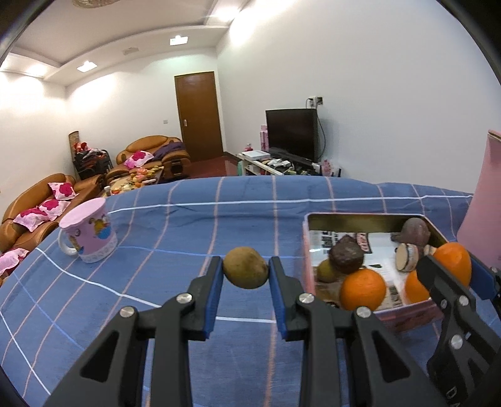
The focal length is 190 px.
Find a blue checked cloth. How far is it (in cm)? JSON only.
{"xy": [156, 250], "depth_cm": 26.8}
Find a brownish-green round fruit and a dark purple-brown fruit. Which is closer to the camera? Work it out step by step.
Brownish-green round fruit: at (246, 266), depth ≈ 10.8 cm
Dark purple-brown fruit: at (345, 258), depth ≈ 16.2 cm
Depths: 10.8 < 16.2
Answer: brownish-green round fruit
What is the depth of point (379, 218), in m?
0.221
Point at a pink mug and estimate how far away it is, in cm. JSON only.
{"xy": [89, 232], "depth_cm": 23.0}
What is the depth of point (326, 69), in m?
1.120
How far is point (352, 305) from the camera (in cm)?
13.9
